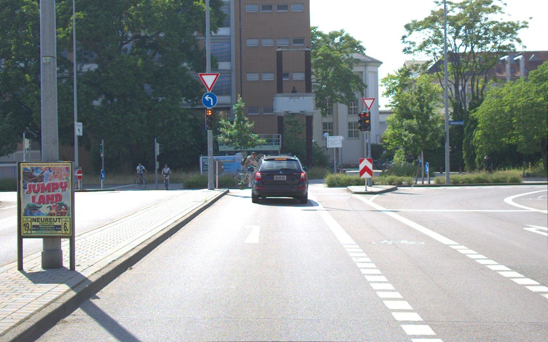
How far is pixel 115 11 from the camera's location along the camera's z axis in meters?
75.4

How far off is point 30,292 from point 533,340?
4.82 meters

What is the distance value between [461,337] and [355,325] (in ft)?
3.19

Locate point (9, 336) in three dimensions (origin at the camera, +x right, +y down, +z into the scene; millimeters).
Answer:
(-2006, 1279, 7463)

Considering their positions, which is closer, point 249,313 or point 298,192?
point 249,313

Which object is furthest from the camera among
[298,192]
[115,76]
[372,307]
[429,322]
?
[115,76]

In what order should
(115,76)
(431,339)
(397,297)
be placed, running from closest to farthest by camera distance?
1. (431,339)
2. (397,297)
3. (115,76)

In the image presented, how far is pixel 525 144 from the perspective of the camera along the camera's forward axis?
7850cm

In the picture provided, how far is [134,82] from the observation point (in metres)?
75.5

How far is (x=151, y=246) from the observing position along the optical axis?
14.6 meters

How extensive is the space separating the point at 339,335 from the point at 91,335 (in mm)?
2100

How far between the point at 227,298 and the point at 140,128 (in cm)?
6614

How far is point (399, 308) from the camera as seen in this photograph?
983 cm

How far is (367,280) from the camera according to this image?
1192 centimetres

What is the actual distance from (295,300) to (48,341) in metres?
3.20

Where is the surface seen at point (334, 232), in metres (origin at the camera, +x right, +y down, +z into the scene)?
(1.22, 1.27, 19.17)

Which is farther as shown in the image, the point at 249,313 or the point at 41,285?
the point at 41,285

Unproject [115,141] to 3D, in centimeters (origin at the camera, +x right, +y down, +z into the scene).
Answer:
(-1224, -203, 7628)

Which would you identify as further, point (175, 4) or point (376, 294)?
point (175, 4)

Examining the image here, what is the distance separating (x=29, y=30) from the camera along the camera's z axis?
2950 inches

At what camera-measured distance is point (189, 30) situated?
78.6 metres

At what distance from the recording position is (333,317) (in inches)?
360

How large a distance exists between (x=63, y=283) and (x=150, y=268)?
262 cm
